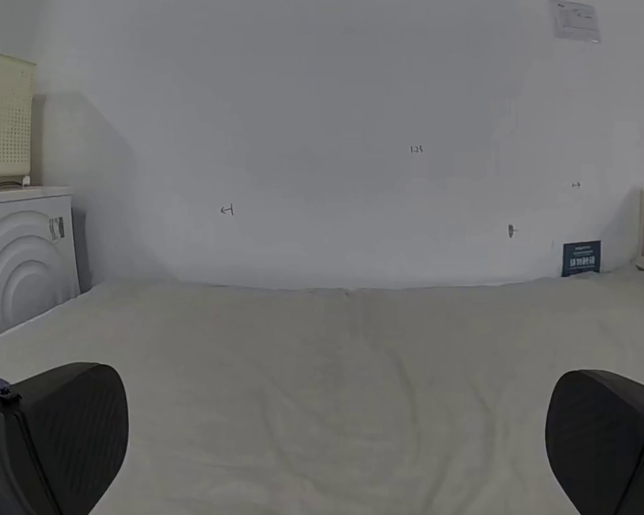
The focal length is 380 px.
Estimate the camera's range to pixel <24, 274>.
a: 50.3 cm
b: 13.7 cm
c: 96.4 cm
d: 26.3 cm
-> c
Estimate the camera's range to pixel <145, 35>.
a: 116.1 cm
b: 54.1 cm
-> a
Estimate the camera's range to pixel <309, 111>.
a: 117.7 cm
b: 67.2 cm
c: 38.3 cm
d: 21.9 cm
-> a
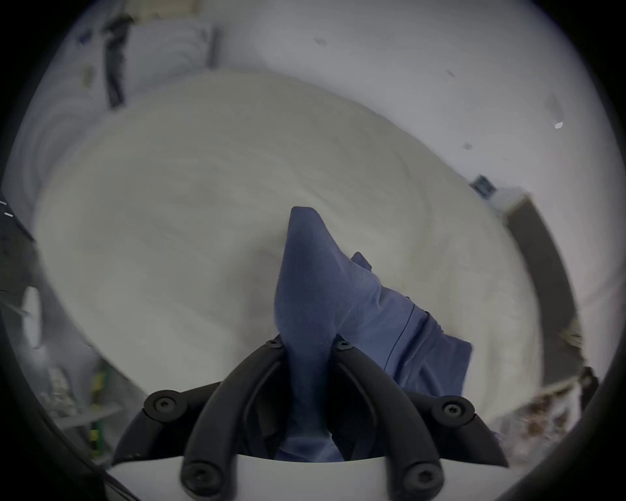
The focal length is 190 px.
Estimate the camera's range to pixel <382, 115>.
a: 48.3 cm
b: 79.1 cm
-> b
Estimate the camera's range to pixel <180, 140>.
a: 54.0 cm
b: 110.4 cm
c: 26.4 cm
-> c
Estimate the camera's range to pixel <368, 238>.
a: 29.1 cm
b: 58.2 cm
-> a
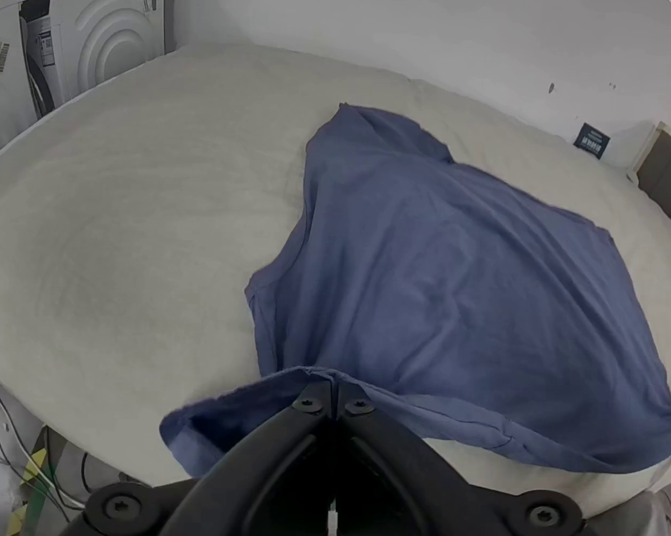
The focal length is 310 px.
Estimate the camera's range to pixel <138, 181>.
a: 154.7 cm
b: 326.3 cm
c: 34.8 cm
d: 73.4 cm
-> c
Estimate the camera's range to pixel <434, 80>.
a: 205.6 cm
b: 426.6 cm
c: 99.1 cm
d: 885.2 cm
-> c
Estimate the camera's range to pixel <230, 252>.
a: 52.2 cm
b: 18.0 cm
c: 30.6 cm
d: 89.1 cm
-> c
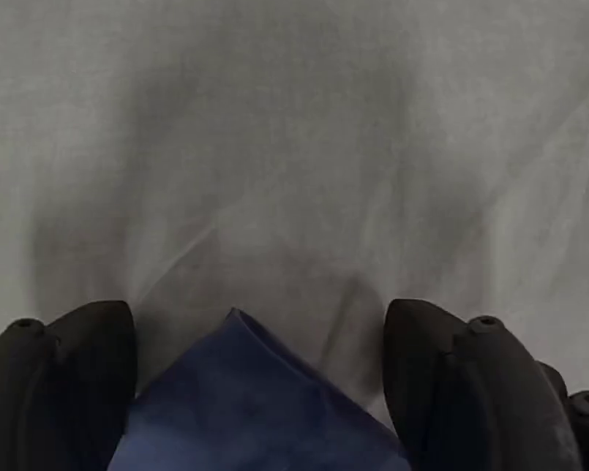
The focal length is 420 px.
Estimate the camera's range to pixel <377, 377>.
a: 16.8 cm
b: 25.6 cm
c: 11.1 cm
d: 38.8 cm
-> c
Estimate the camera's range to pixel <36, 168>.
a: 10.7 cm
b: 7.5 cm
-> a
Estimate the camera's range to pixel <210, 100>.
a: 11.5 cm
b: 6.8 cm
-> a
